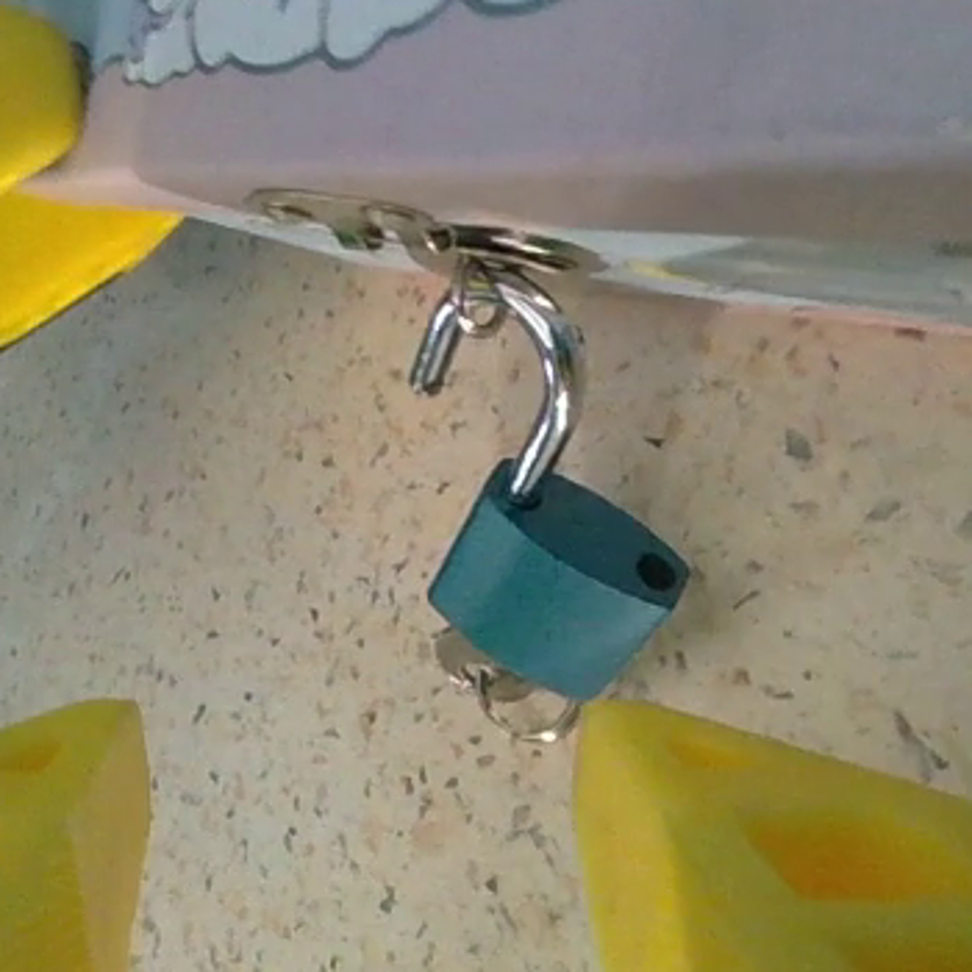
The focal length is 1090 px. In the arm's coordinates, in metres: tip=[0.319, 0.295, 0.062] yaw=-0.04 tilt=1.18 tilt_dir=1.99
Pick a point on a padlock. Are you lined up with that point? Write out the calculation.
Padlock: at (554, 584)
Spot straight below the gripper: (696, 802)
Offset right in the picture ≈ 0.002 m
Offset up in the picture ≈ 0.020 m
Picture right, in the arm's axes = (cos(yaw), sin(yaw)) = (cos(-0.04), sin(-0.04)) = (0.999, -0.040)
Picture up, in the arm's axes = (-sin(yaw), cos(yaw)) = (0.040, 0.999)
Move = offset right × picture right + offset up × picture up = 0.002 × (0.999, -0.040) + 0.020 × (0.040, 0.999) = (0.003, 0.020) m
Goal = tip + move = (0.319, 0.295) + (0.003, 0.020) = (0.322, 0.315) m
Distance to move = √(0.003² + 0.020²) = 0.02022 m
Lined up (within 0.02 m)? 0.02022 ≥ 0.02, so no
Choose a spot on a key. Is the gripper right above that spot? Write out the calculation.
Key: at (504, 698)
Spot straight below the gripper: (696, 802)
Offset right in the picture ≈ -0.024 m
Offset up in the picture ≈ 0.015 m
Picture right, in the arm's axes = (cos(yaw), sin(yaw)) = (cos(-0.04), sin(-0.04)) = (0.999, -0.040)
Picture up, in the arm's axes = (-sin(yaw), cos(yaw)) = (0.040, 0.999)
Move = offset right × picture right + offset up × picture up = -0.024 × (0.999, -0.040) + 0.015 × (0.040, 0.999) = (-0.023, 0.016) m
Goal = tip + move = (0.319, 0.295) + (-0.023, 0.016) = (0.296, 0.311) m
Distance to move = √((-0.023)² + 0.016²) = 0.028 m
Lined up (within 0.02 m)? 0.028 ≥ 0.02, so no
